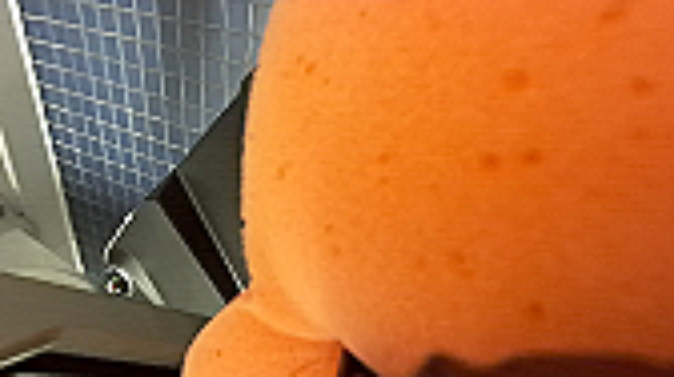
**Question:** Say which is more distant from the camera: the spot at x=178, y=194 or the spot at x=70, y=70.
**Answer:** spot at x=70, y=70

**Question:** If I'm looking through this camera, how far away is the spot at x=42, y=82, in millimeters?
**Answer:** 876

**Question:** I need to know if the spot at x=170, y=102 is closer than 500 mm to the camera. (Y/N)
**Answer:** N

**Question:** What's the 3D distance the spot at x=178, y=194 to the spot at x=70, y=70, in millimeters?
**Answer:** 608

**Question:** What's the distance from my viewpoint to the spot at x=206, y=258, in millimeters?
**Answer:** 457

